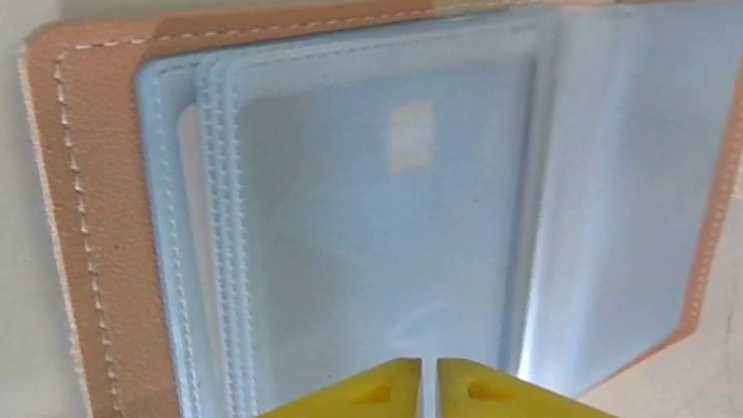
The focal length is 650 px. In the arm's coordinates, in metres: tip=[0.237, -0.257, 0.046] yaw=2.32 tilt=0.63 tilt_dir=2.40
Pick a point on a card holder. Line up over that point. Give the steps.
Card holder: pixel (88, 250)
Going straight down, the gripper lands at: (334, 298)
Offset right in the image ~ -0.035 m
Offset up in the image ~ 0.022 m
Image right, in the arm's axes = (cos(yaw), sin(yaw)) = (cos(2.32), sin(2.32)) = (-0.681, 0.732)
Image up, in the arm's axes = (-sin(yaw), cos(yaw)) = (-0.732, -0.681)
Move = offset right * image right + offset up * image up = -0.035 * (-0.681, 0.732) + 0.022 * (-0.732, -0.681) = (0.008, -0.041) m
New position = tip + move = (0.237, -0.257) + (0.008, -0.041) = (0.245, -0.298) m
Length of the move = sqrt(0.008**2 + (-0.041)**2) = 0.042 m
Lined up already (within 0.02 m)? 0.042 >= 0.02, so no
